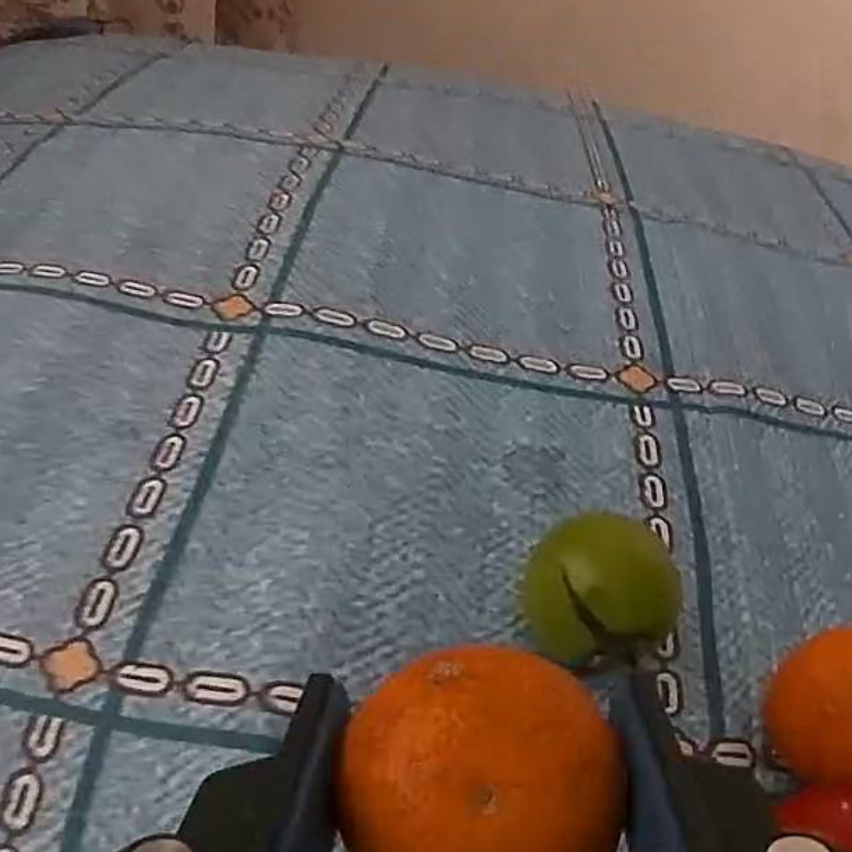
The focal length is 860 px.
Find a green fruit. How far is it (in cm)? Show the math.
Location: (601, 583)
Edge pixels: (518, 605), (678, 572)
Apparent size = √((678 - 518)² + (605 - 572)²) = 163 px
Actual size ≈ 3.5 cm
Distance = focal length · actual size / apparent size = 860 · 3.5 / 163 = 18.5 cm
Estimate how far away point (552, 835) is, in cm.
9.7
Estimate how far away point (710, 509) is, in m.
0.233
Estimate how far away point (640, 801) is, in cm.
10.0
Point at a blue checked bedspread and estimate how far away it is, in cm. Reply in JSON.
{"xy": [69, 463], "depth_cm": 19.6}
